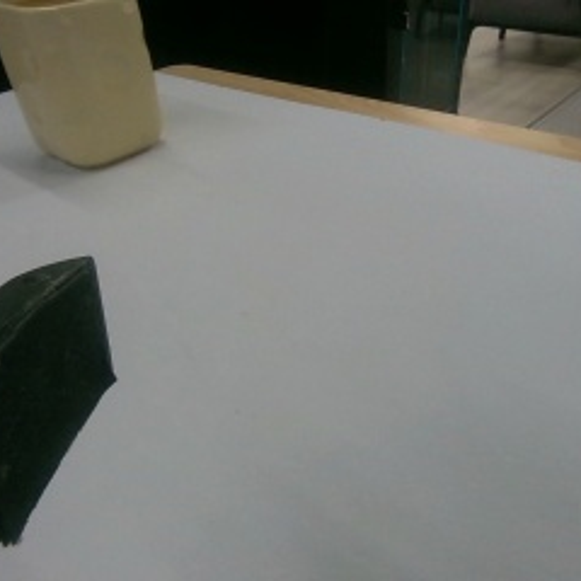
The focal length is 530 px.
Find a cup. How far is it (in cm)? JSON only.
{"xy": [71, 42], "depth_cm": 34.3}
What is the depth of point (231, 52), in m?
1.405
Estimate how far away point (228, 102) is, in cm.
52.0
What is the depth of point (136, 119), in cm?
40.0
